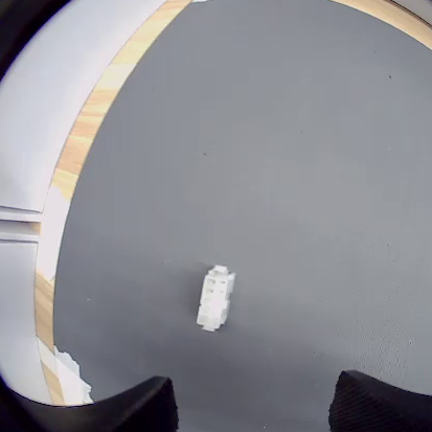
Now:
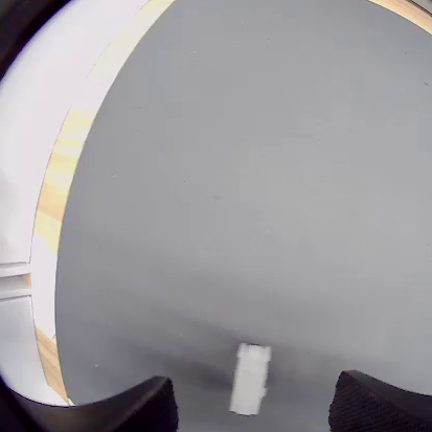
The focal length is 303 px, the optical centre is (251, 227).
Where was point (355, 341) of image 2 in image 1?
[313, 281]
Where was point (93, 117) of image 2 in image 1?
[115, 96]
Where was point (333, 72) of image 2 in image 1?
[306, 70]
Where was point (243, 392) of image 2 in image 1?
[213, 307]
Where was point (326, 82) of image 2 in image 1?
[300, 77]
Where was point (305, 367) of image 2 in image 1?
[269, 301]
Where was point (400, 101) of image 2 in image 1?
[362, 93]
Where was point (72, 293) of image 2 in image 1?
[80, 234]
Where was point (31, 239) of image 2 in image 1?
[48, 191]
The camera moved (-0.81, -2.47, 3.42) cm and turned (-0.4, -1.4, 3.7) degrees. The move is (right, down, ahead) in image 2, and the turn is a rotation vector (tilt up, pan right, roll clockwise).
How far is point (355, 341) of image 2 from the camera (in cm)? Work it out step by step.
Match in image 1: (313, 281)
Lens distortion: too large to triangulate
Estimated depth: about 10.9 cm
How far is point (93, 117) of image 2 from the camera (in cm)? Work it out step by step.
Match in image 1: (115, 96)
Lens distortion: too large to triangulate
Estimated depth: about 12.6 cm
